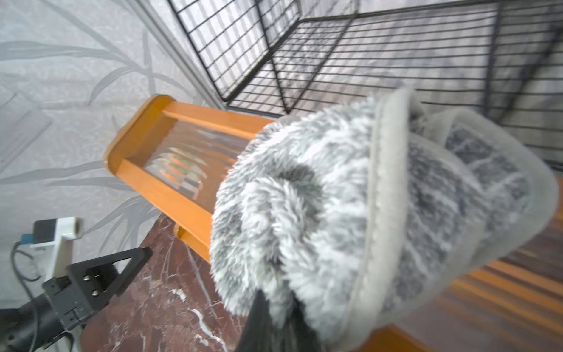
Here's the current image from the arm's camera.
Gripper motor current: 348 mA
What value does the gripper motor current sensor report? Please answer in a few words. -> 348 mA
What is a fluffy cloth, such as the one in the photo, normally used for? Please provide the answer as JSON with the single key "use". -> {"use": "wiping and cleaning surfaces"}
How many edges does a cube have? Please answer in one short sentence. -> A cube has twelve edges.
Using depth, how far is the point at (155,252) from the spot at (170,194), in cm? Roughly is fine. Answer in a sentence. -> They're about 47 centimeters apart.
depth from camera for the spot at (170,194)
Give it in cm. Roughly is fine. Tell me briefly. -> Around 17 centimeters.
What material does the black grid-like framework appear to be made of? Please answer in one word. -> Metal
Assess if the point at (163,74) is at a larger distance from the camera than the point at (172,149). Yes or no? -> Yes.
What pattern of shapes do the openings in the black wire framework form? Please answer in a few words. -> A rectangular grid
